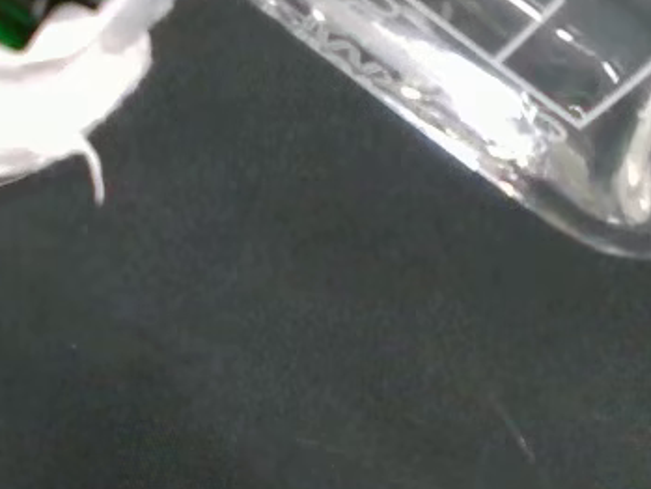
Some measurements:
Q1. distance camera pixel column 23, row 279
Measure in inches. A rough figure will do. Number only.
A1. 9

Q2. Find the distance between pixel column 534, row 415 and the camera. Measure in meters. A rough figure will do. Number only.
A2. 0.25

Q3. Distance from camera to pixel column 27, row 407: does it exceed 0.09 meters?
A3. yep

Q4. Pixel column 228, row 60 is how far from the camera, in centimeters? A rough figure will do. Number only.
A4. 25

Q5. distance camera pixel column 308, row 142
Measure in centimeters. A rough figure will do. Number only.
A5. 25

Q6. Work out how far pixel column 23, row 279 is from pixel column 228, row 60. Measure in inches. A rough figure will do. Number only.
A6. 3

